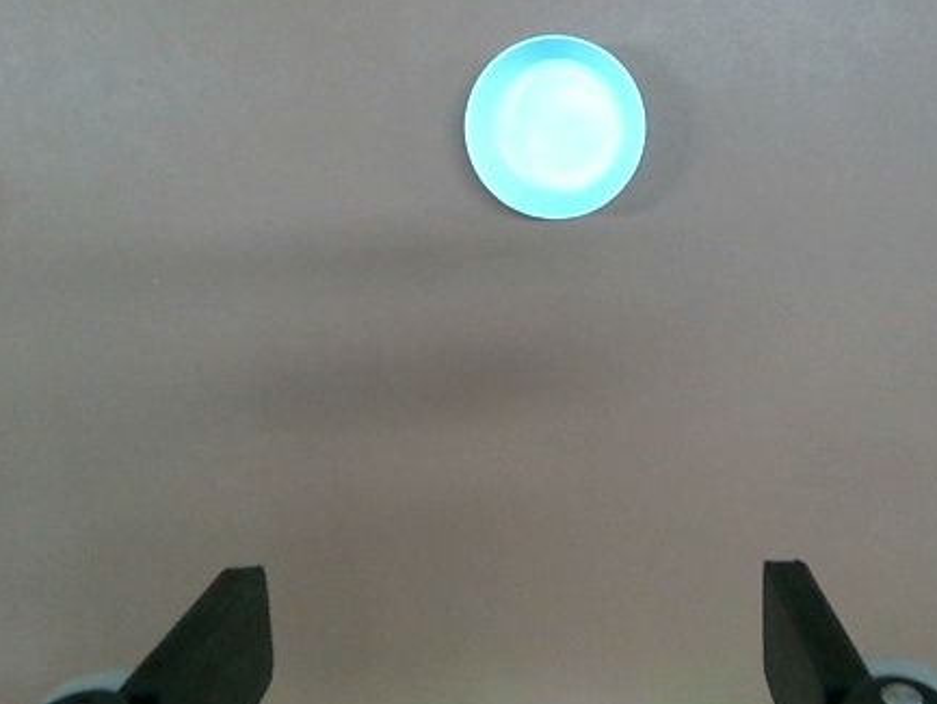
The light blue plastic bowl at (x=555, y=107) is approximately 121 millimeters in width.
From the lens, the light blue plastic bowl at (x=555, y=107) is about 584 millimeters away.
